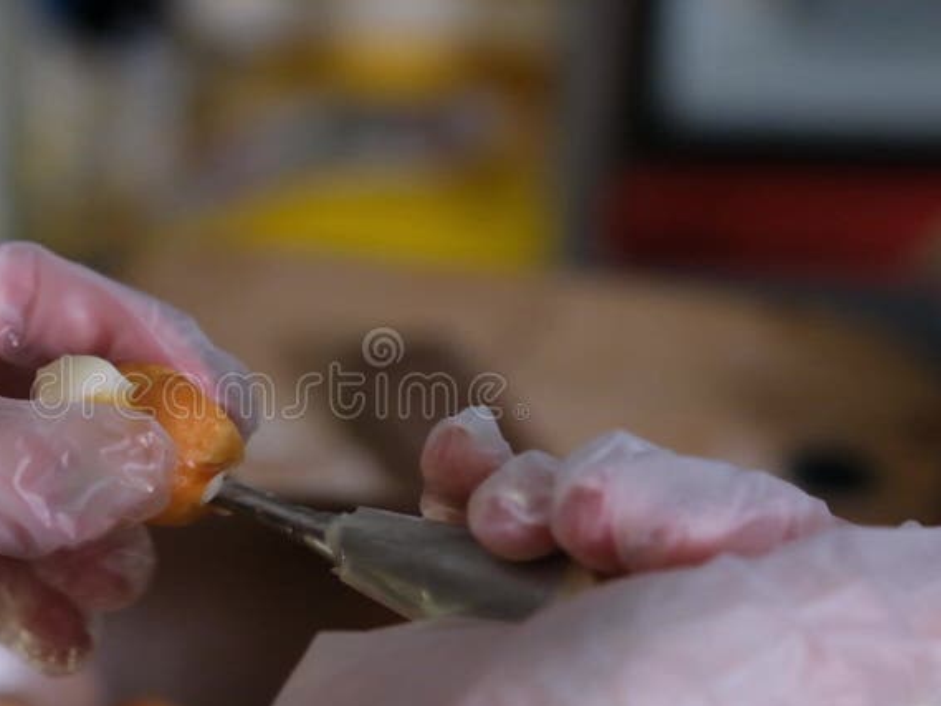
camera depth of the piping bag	15.4 in
